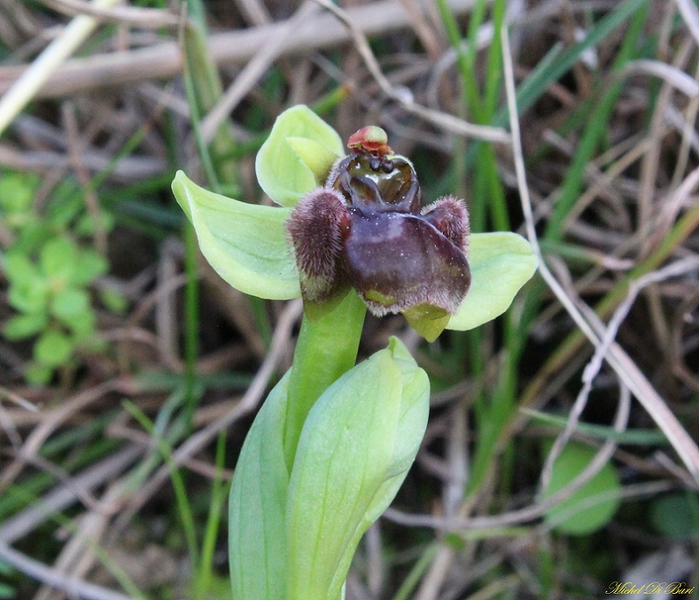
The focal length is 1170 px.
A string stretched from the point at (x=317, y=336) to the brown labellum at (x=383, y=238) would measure 8mm.
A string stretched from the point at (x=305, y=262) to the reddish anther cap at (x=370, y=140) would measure 11mm.
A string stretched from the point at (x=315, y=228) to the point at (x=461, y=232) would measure 10mm.
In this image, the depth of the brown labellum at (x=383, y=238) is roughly 70mm.
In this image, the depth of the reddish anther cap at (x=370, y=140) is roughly 76mm.
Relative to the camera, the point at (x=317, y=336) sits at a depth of 74mm.
